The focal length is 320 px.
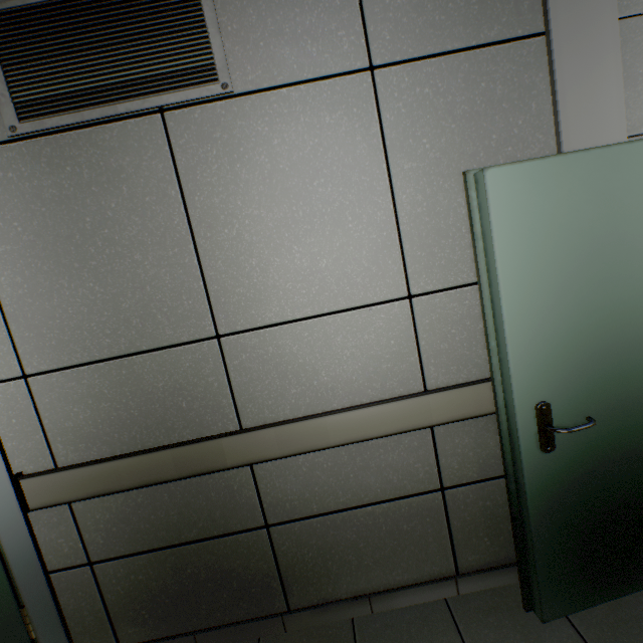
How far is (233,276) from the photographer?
1476 mm

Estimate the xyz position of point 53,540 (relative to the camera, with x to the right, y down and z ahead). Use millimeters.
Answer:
(-1340, 1094, 1609)

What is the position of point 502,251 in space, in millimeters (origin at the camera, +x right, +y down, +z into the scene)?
(709, -273, 1258)

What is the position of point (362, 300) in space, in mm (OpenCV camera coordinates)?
(191, -97, 1509)

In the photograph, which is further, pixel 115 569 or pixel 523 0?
pixel 115 569

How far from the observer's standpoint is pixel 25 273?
144cm

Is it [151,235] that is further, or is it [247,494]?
[247,494]

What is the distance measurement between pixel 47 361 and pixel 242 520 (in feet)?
3.97

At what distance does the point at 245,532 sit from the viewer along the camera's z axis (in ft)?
5.38

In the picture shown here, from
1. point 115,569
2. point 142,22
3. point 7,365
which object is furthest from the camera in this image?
point 115,569

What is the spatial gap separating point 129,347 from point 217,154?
964 millimetres

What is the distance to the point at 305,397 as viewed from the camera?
5.12 feet

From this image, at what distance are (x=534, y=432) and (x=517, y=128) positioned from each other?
134cm

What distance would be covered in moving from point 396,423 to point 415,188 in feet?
3.59

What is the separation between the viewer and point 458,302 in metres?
1.53

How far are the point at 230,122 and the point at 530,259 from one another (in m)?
1.38

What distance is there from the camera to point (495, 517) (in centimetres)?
168

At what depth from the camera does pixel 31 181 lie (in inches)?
54.9

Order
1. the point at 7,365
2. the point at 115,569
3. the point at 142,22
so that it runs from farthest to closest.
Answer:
the point at 115,569, the point at 7,365, the point at 142,22

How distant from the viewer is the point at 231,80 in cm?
137

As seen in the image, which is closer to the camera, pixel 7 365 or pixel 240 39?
pixel 240 39

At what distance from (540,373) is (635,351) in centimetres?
45

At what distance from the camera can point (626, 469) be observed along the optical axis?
4.73 ft
